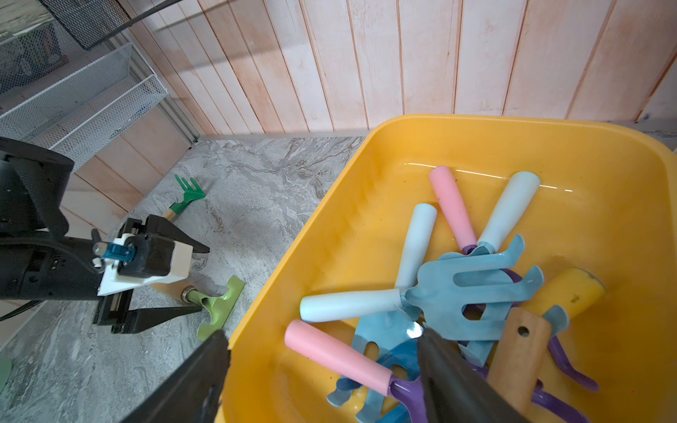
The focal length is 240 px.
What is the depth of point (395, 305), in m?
0.212
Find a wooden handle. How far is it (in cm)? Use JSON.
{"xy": [523, 344], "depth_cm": 15.5}
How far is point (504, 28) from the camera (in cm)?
29.3
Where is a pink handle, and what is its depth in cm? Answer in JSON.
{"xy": [306, 339], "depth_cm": 22.0}
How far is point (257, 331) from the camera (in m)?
0.214
